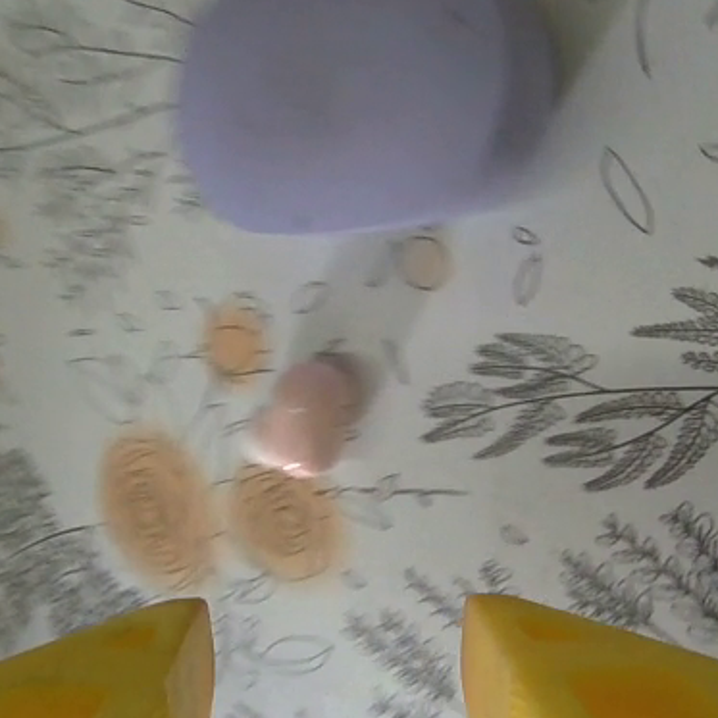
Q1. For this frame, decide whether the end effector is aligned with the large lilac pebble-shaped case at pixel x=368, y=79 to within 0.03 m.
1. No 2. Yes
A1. 1. No

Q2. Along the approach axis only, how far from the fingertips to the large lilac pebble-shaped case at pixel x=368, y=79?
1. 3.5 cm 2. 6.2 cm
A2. 1. 3.5 cm

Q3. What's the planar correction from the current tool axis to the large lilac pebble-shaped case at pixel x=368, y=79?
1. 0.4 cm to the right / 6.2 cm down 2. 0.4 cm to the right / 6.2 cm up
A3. 2. 0.4 cm to the right / 6.2 cm up

